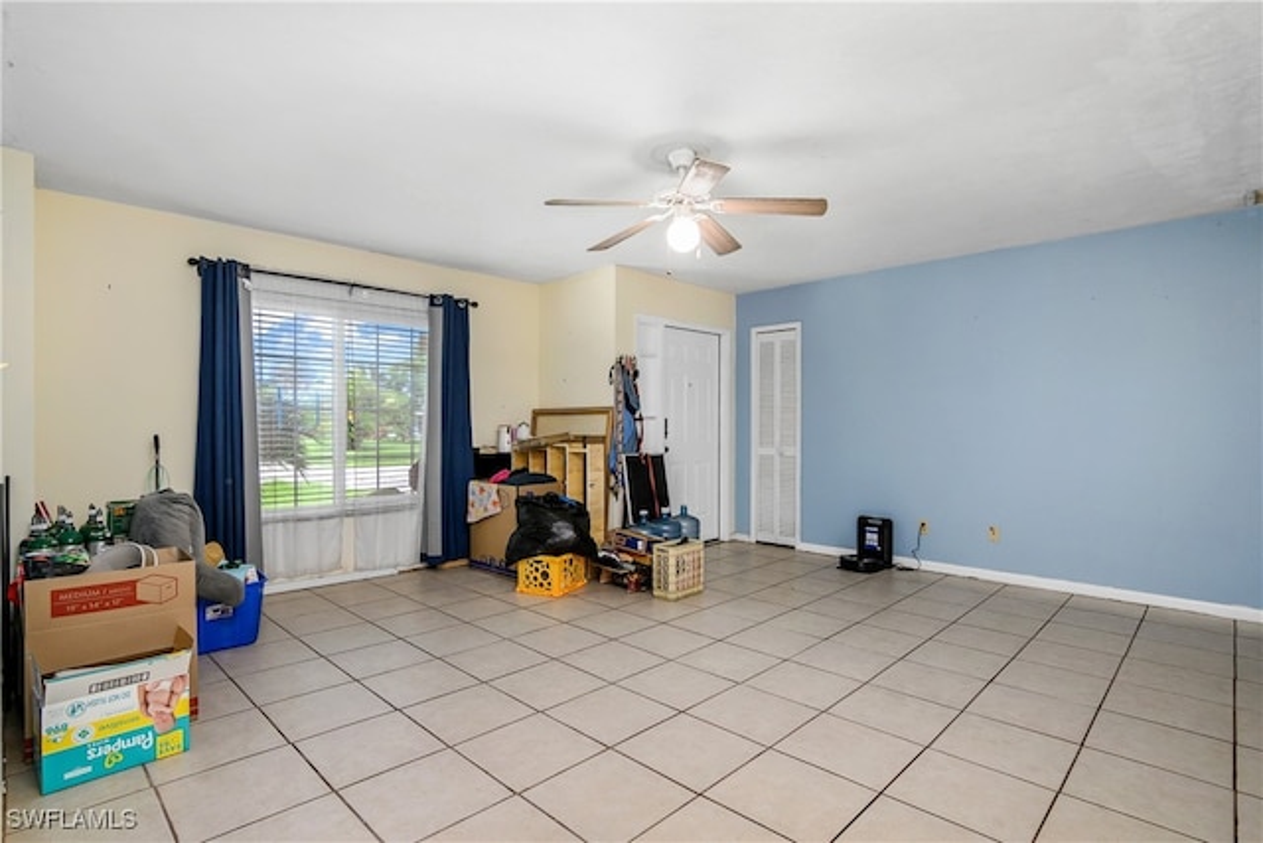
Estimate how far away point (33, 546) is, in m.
2.789
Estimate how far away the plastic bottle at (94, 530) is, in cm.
314.3
